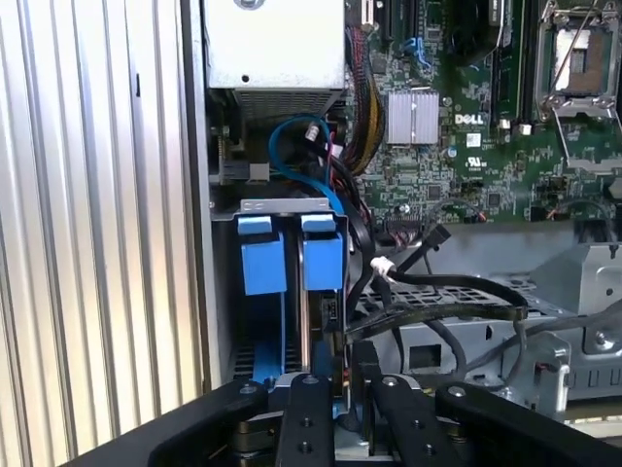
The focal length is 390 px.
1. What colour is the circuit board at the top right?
Green
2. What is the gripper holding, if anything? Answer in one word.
Nothing
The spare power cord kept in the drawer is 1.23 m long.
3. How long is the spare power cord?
The spare power cord is 1.23 m long.
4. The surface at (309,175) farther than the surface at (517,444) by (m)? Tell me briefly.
0.172 metres behind.
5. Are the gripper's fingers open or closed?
Partly open
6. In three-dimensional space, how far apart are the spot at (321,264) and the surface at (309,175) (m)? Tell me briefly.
~0.083 metres
